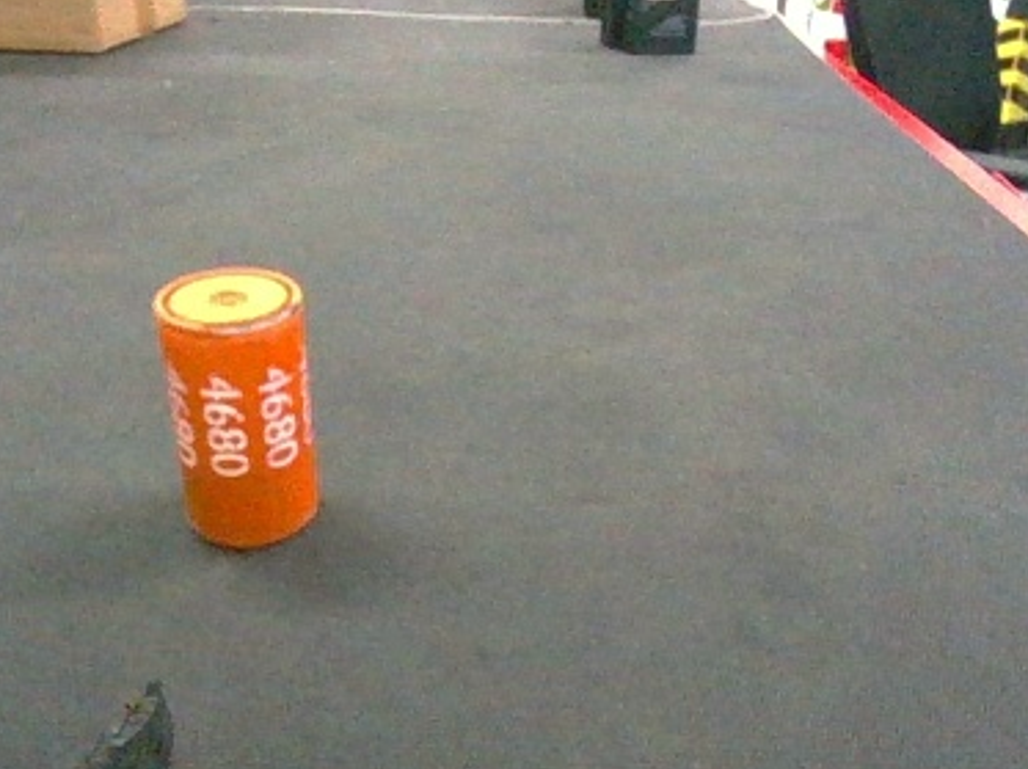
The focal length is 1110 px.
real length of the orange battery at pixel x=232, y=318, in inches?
4 in
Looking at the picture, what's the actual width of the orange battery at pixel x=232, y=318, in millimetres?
44 mm
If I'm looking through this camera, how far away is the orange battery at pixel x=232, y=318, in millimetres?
331 mm
